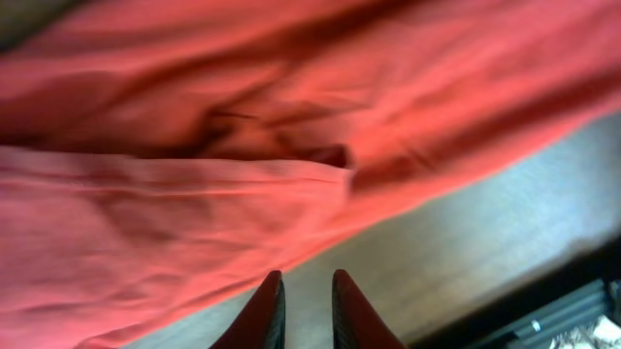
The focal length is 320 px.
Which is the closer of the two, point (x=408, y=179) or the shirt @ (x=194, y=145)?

the shirt @ (x=194, y=145)

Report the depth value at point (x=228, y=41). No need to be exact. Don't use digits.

five inches

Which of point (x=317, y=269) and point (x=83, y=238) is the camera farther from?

point (x=317, y=269)

